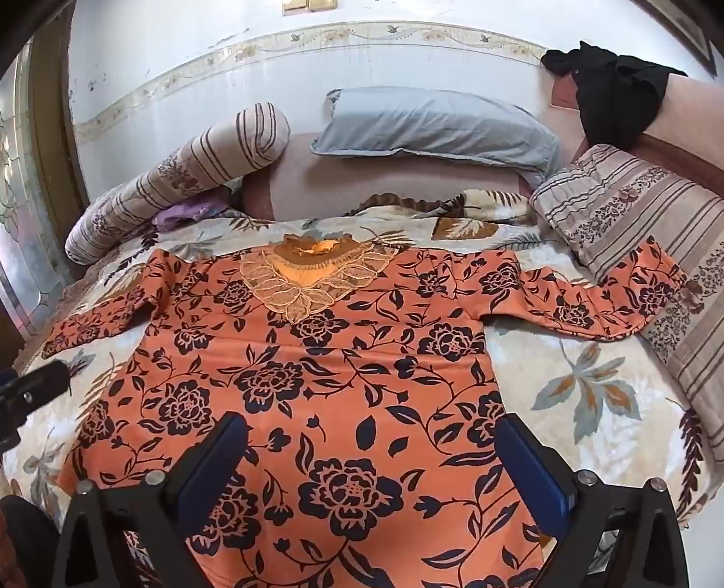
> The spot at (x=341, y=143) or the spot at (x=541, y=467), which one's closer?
In the comparison between the spot at (x=541, y=467) and the spot at (x=341, y=143), the closer to the camera is the spot at (x=541, y=467).
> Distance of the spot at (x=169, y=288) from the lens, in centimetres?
The depth at the spot at (x=169, y=288) is 36.2 centimeters.
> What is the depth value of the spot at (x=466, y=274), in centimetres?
The depth of the spot at (x=466, y=274) is 36.8 centimeters.
